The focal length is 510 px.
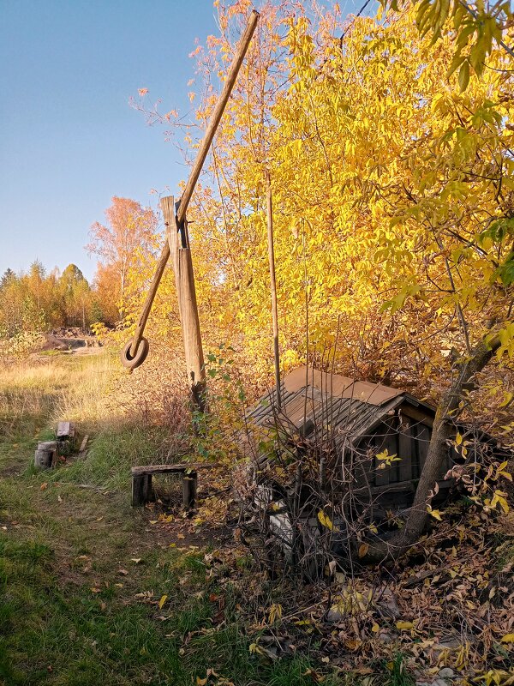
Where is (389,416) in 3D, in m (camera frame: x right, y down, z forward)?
(1.20, 0.67, 4.62)

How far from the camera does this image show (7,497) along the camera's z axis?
235 inches

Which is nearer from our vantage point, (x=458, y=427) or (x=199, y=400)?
(x=458, y=427)

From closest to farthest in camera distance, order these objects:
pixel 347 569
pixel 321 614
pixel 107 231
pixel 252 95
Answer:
pixel 321 614 → pixel 347 569 → pixel 252 95 → pixel 107 231

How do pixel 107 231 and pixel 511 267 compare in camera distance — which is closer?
pixel 511 267

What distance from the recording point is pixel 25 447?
8.56 meters

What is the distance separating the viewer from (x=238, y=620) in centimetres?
376

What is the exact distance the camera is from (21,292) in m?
31.2

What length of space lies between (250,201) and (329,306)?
13.2 feet

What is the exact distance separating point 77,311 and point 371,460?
114 ft

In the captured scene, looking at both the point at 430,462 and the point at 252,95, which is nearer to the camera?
the point at 430,462

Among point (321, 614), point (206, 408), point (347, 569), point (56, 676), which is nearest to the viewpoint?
point (56, 676)

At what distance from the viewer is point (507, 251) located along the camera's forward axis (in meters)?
3.91

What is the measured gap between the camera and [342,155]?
5496 millimetres

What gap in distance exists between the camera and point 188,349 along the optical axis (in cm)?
589

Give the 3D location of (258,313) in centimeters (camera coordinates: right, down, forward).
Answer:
(2, -40, 683)

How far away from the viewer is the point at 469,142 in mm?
2807

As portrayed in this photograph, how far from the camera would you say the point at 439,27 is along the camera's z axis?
74.9 inches

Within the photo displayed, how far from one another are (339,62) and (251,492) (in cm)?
474

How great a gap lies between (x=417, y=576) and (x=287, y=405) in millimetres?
2026

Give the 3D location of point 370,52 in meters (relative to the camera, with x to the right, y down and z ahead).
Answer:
(1.12, -2.87, 5.04)

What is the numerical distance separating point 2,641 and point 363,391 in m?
3.50

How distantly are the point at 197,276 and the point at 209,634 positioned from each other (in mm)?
6874
